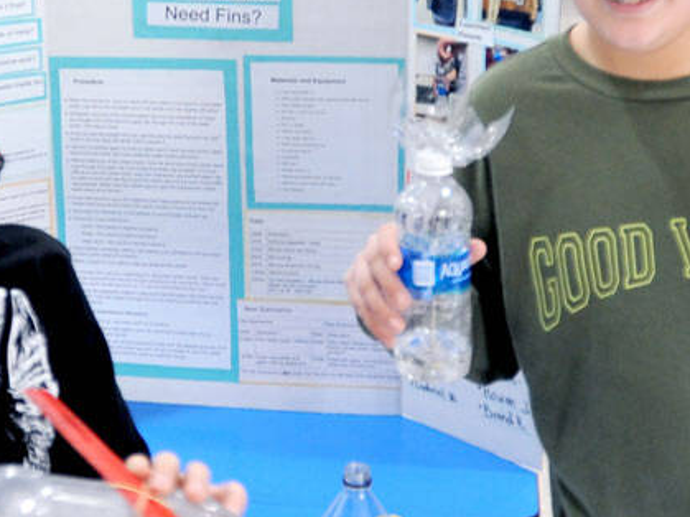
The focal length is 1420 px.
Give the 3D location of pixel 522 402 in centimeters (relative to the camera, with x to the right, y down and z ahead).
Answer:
(28, 23, 229)

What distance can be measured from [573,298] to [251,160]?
947 millimetres

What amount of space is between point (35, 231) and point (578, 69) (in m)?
0.61

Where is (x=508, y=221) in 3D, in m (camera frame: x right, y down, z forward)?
(0.18, -0.04, 1.56)

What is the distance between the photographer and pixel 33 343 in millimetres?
1441

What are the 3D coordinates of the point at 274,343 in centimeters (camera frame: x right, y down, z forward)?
(-12, 15, 244)

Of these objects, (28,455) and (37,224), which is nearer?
(28,455)

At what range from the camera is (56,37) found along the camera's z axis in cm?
236

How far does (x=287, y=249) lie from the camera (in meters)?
2.39

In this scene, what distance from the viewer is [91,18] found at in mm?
2340

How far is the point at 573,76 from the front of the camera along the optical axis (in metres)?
1.53

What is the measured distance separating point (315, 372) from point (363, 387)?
0.28ft

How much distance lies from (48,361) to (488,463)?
104cm

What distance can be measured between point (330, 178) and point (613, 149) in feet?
2.93

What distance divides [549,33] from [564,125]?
0.57m

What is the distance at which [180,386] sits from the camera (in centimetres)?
250

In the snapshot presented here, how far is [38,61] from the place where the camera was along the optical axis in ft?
7.72

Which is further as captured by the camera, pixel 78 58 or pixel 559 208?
pixel 78 58

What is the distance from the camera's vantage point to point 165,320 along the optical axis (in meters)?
2.46

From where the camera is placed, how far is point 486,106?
1580 mm

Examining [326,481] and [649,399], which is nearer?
[649,399]
